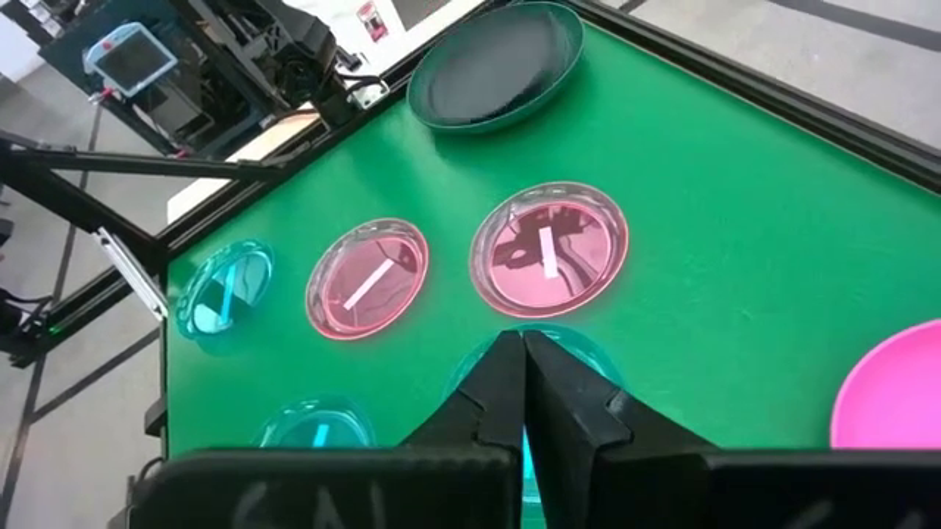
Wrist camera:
If the end effector should aim straight at the pink plate located at [887, 410], what in-plane move is needed?
[A] right by 24.7 cm; down by 13.0 cm [B] right by 24.7 cm; up by 13.0 cm [C] left by 24.7 cm; down by 13.0 cm [D] left by 24.7 cm; up by 13.0 cm
Answer: A
In the approach direction, what's the distance between the fingertips and the pink plate located at [887, 410]?
[A] 7.3 cm [B] 10.4 cm [C] 14.7 cm [D] 20.9 cm
Answer: C
